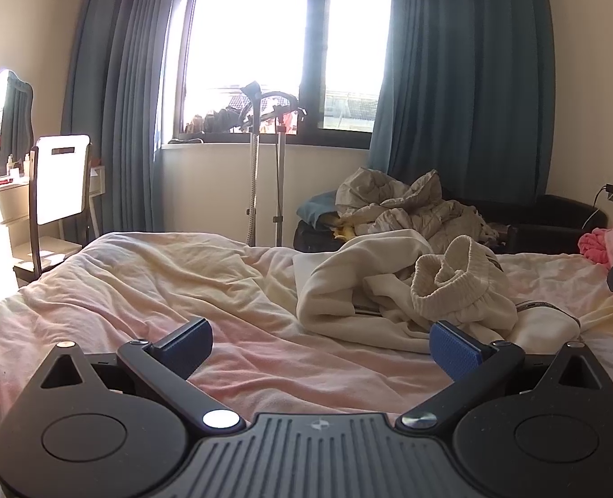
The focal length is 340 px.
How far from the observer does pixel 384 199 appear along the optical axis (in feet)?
4.99

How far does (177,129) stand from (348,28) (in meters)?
1.21

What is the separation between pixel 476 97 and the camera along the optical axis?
164.1 centimetres

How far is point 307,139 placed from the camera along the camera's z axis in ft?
6.10

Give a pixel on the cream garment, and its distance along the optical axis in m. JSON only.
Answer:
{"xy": [396, 292], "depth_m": 0.474}

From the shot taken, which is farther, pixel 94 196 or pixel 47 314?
pixel 94 196

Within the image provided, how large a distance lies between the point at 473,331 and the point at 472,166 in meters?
1.66

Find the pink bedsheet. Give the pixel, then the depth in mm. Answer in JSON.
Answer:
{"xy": [167, 292], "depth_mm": 493}

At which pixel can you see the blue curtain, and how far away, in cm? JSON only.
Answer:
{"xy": [113, 89], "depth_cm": 156.2}

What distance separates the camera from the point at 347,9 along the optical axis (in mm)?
1676

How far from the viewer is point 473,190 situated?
5.915 feet

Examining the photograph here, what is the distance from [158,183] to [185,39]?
92.8cm

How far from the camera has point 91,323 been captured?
35.3 cm

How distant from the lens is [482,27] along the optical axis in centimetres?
150.8

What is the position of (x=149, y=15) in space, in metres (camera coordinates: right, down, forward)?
(-0.923, -1.324, 1.436)

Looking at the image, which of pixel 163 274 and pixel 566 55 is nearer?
pixel 163 274

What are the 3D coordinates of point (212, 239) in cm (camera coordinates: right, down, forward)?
(-18.6, -1.9, 64.9)

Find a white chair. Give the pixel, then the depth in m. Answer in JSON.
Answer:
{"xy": [61, 179], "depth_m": 1.103}

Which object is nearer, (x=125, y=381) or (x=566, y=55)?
(x=125, y=381)

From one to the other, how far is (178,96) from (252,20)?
2.154 ft

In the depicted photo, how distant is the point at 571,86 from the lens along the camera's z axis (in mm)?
1424
